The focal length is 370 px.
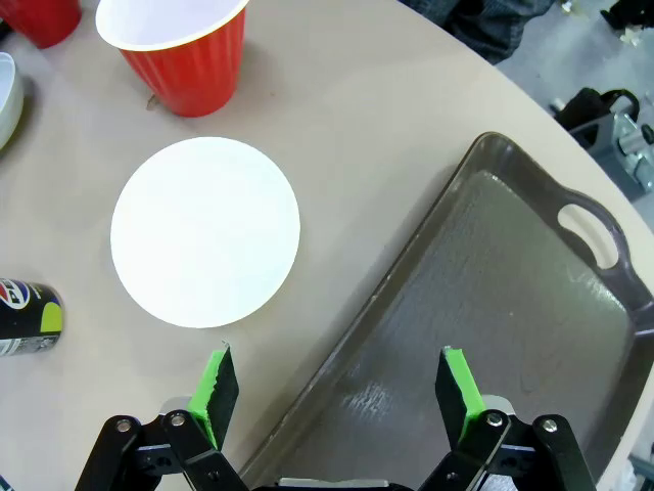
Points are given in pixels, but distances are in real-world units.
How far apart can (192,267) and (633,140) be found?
1381mm

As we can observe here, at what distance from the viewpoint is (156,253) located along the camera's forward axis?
194 mm

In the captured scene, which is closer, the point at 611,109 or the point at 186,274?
the point at 186,274

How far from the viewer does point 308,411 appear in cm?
23.2

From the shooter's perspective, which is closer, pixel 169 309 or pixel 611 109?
pixel 169 309

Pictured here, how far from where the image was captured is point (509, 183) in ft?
0.930

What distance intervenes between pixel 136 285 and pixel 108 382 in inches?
3.72

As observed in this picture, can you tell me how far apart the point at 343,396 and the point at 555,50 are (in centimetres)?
210.9

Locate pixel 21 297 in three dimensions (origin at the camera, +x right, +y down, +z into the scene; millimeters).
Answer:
(-197, 27, 175)

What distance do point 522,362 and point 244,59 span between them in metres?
0.335

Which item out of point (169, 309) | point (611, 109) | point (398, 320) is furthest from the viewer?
point (611, 109)

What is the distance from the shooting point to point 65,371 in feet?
0.712

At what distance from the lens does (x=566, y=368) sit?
0.869ft

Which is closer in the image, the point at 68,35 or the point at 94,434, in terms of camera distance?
the point at 94,434

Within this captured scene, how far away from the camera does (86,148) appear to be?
247 mm

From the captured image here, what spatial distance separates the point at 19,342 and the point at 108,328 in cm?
7.0

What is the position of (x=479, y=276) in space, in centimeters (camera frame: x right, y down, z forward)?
(11.2, 1.7, 26.6)

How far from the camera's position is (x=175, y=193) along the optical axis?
20.1 cm

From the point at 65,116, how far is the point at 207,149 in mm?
173

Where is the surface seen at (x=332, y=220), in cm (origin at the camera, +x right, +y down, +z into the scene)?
(0.0, -2.4, 26.2)

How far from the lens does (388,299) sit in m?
0.249

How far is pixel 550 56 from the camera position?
1.502 meters

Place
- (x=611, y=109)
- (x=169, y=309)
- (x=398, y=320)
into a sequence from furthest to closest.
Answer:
(x=611, y=109), (x=398, y=320), (x=169, y=309)
